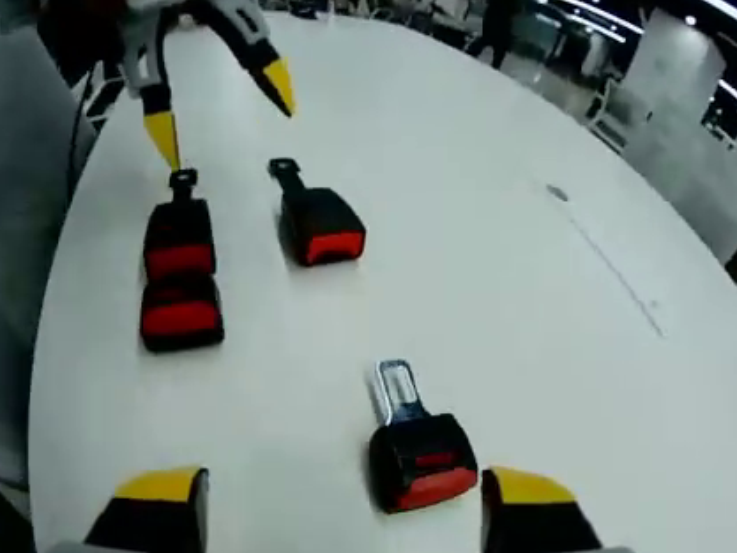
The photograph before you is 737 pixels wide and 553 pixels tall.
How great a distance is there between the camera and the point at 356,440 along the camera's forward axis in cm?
19.5

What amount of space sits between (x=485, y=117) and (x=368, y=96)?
0.241 meters

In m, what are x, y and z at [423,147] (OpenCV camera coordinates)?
(0.076, -0.173, 0.481)

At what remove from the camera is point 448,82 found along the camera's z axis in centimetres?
82.8

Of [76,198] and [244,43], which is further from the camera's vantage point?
[76,198]

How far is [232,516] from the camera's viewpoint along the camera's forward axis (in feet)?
0.486

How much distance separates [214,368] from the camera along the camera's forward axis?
204 mm

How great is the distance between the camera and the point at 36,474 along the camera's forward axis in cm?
12.2

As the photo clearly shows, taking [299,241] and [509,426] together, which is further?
[299,241]

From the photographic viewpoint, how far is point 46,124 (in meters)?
0.265

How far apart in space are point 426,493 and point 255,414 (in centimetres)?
10.2

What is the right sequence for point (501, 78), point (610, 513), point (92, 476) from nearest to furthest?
point (92, 476) < point (610, 513) < point (501, 78)

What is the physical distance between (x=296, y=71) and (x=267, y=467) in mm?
698

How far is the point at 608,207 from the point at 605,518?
0.523 meters

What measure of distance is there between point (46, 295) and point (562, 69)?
197.60 inches

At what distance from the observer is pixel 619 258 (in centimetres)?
43.0

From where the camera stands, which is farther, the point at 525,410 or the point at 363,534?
the point at 525,410

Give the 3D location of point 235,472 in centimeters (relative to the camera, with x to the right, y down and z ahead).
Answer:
(-6.6, 10.0, 16.5)

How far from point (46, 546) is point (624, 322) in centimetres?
51.1

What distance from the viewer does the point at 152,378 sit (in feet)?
0.613

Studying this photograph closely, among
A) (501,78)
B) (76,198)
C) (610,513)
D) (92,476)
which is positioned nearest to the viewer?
(92,476)

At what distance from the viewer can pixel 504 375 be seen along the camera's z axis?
0.251 meters

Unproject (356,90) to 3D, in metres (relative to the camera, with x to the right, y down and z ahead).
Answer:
(-0.014, -0.330, 0.610)
